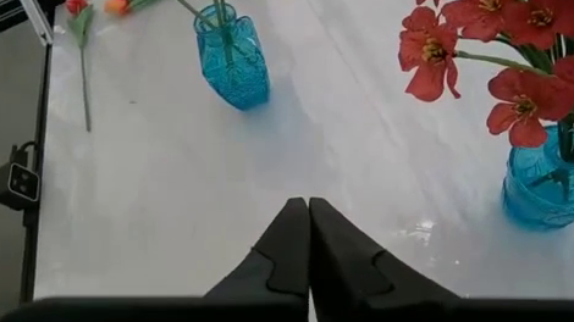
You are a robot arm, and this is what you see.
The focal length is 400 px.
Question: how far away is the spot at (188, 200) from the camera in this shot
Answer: 45.1 centimeters, roughly.

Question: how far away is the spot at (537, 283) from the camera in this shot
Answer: 33.4 centimeters, roughly.

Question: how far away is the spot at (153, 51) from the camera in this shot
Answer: 59.5 centimeters, roughly.

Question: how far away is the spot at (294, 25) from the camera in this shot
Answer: 55.0 centimeters, roughly.

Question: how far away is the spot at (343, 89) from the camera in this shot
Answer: 47.7 centimeters, roughly.

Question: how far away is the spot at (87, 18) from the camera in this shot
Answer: 67.3 centimeters, roughly.

